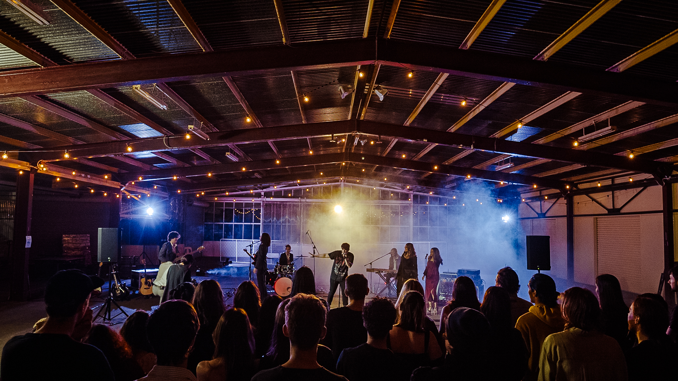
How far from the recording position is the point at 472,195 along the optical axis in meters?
16.5

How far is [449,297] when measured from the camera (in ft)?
34.1

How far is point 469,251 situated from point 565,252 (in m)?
3.95

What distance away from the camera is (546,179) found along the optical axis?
13016 millimetres

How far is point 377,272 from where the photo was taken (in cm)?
1225

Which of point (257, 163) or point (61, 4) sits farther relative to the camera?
point (257, 163)

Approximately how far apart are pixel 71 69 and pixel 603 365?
21.1 feet

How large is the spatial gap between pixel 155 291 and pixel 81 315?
722 centimetres

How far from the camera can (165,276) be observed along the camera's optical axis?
806 centimetres

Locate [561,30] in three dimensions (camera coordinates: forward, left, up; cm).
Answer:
(436, -273, 196)

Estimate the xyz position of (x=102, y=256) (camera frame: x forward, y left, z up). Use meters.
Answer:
(8.09, 5.37, -1.50)

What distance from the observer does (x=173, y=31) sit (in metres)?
4.33

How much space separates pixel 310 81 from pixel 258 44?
160 centimetres

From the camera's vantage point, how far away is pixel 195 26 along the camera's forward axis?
4.30 metres

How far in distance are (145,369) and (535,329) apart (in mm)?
3063

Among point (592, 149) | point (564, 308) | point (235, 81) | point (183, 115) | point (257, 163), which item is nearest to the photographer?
point (564, 308)

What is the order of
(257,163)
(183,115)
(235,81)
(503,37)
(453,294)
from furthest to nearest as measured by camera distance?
(257,163) → (183,115) → (235,81) → (503,37) → (453,294)

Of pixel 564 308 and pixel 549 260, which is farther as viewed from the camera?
pixel 549 260

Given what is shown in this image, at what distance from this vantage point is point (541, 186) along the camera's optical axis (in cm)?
1317

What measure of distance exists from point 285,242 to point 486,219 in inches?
376

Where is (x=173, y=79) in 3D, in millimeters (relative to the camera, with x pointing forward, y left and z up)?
(4852, 2256, 1519)

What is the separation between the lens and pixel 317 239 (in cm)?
1583
